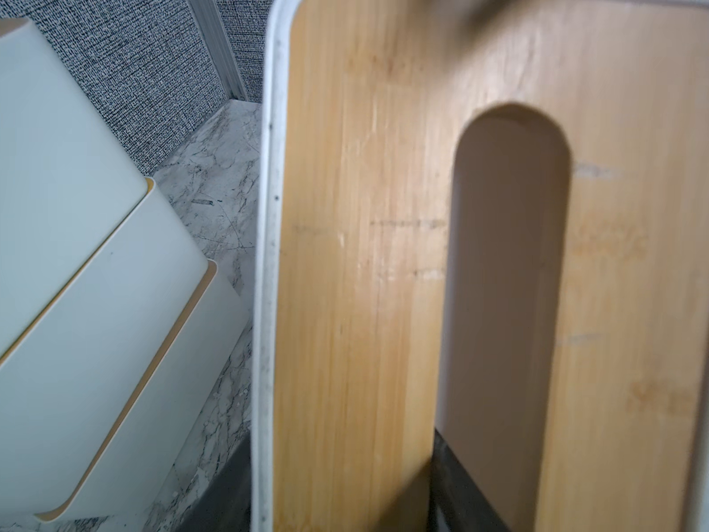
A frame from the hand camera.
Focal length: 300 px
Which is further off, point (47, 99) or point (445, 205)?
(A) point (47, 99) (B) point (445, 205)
(A) point (47, 99)
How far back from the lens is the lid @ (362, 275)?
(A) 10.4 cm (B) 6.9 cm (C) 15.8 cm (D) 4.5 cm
(B) 6.9 cm
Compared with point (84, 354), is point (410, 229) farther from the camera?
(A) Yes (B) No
(B) No
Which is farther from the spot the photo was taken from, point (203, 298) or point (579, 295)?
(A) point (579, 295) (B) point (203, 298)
(B) point (203, 298)
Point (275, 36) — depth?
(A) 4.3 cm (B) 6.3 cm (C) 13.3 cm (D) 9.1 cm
(B) 6.3 cm
